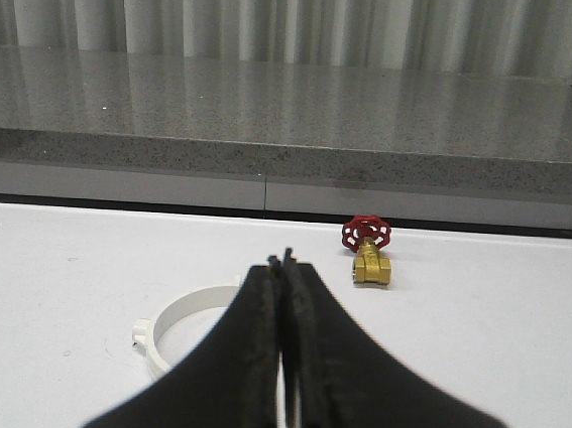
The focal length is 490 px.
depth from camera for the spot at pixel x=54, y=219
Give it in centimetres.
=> 58.5
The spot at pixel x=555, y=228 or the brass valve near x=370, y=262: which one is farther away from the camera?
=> spot at pixel x=555, y=228
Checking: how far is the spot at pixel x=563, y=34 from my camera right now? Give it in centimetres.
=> 108.3
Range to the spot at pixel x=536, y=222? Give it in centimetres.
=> 60.5
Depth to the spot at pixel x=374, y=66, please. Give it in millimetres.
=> 1115
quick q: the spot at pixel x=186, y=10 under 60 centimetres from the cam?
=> no
